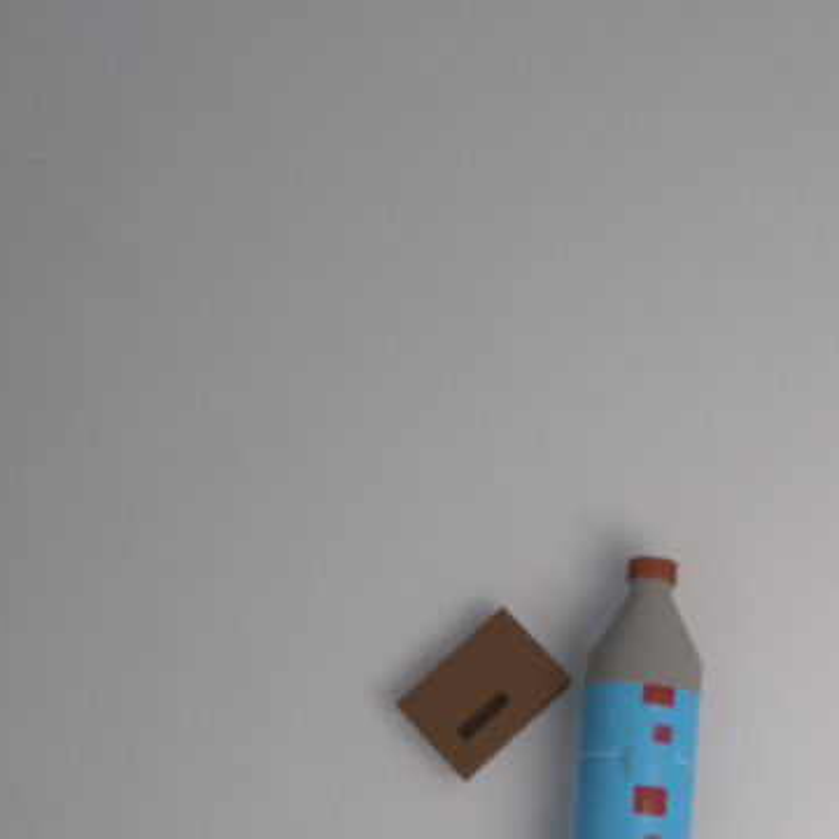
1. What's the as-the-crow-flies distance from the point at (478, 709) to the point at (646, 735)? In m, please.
~0.114 meters
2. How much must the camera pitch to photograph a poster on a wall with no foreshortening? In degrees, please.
~70°
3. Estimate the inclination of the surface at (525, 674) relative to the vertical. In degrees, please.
~90°
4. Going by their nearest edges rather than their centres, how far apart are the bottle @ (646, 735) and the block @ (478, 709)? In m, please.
~0.011 meters
